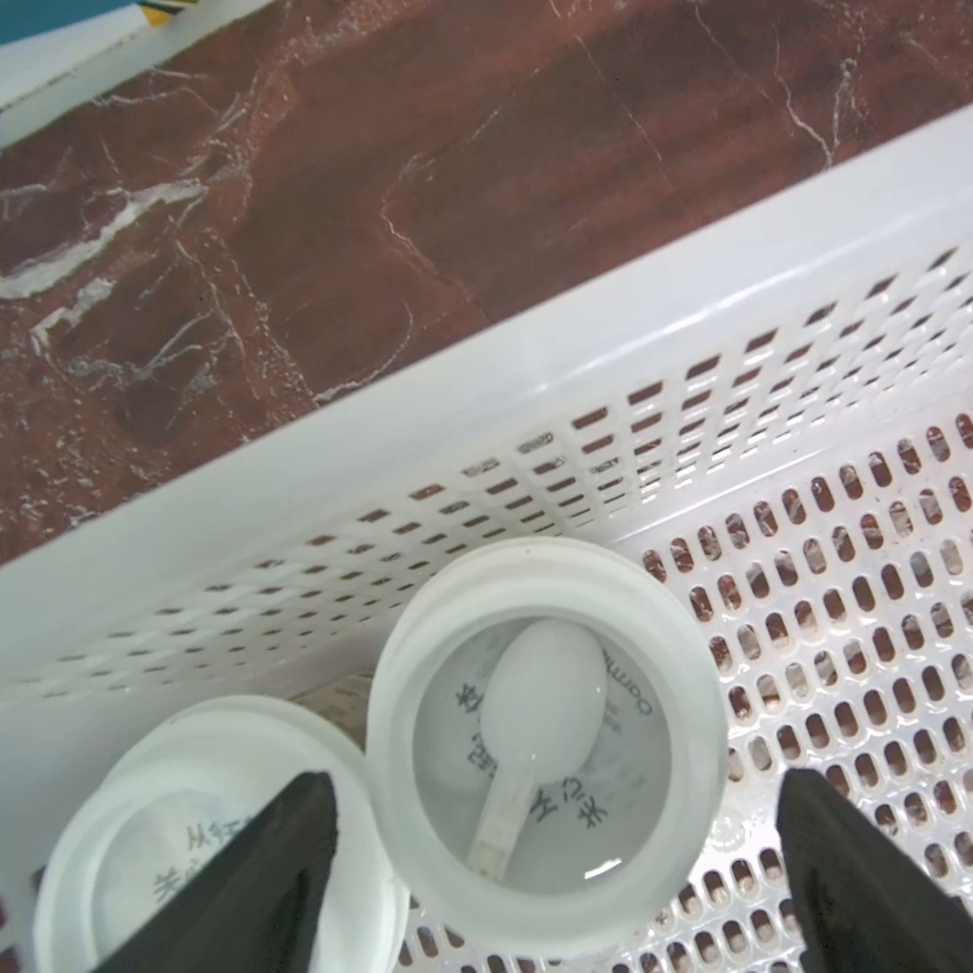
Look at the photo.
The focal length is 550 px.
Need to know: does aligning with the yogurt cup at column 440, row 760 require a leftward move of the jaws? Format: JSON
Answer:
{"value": true}
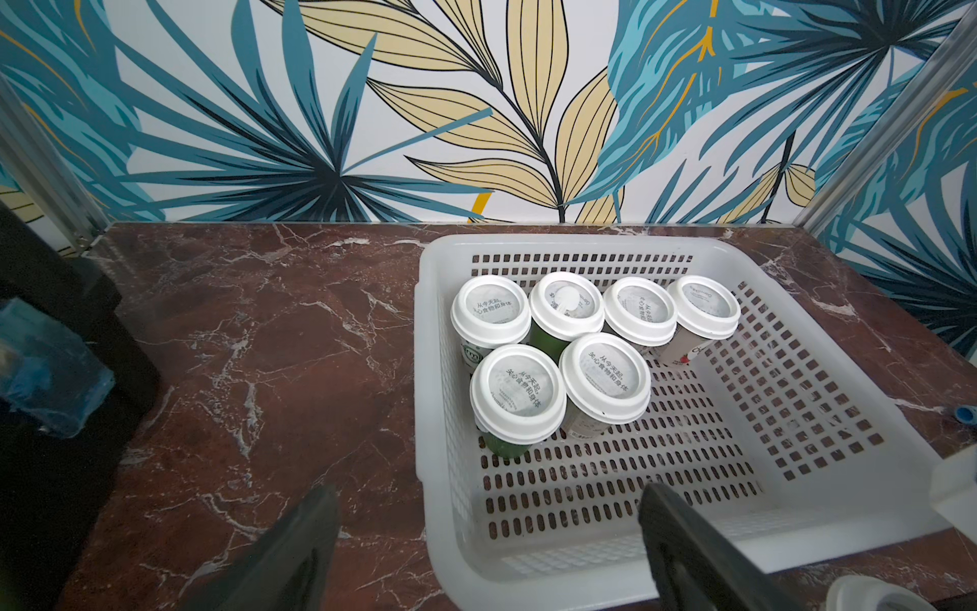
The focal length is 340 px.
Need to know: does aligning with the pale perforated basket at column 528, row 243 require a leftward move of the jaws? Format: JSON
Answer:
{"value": false}
